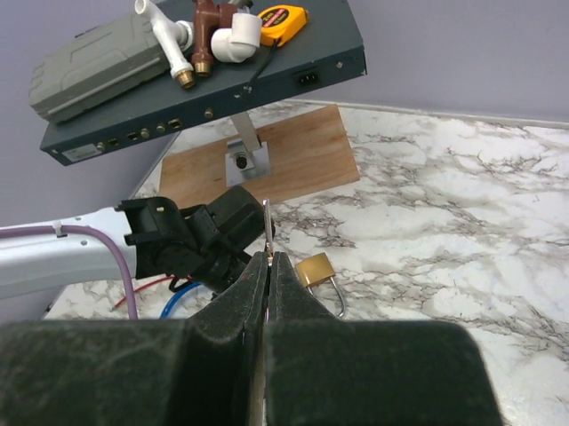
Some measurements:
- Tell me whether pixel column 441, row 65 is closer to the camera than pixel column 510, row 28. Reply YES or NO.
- NO
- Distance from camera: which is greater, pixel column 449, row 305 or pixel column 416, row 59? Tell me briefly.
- Pixel column 416, row 59 lies farther out.
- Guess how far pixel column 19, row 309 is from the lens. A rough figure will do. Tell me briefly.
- Its depth is about 71 cm.
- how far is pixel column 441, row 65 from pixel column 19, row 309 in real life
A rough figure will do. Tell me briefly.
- It comes to 97 cm.
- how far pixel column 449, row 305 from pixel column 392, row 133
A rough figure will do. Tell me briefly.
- Best guess: 36 cm.
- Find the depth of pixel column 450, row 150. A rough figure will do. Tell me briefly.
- Maybe 65 cm.
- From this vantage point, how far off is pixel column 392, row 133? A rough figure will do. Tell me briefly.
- I'd say 71 cm.
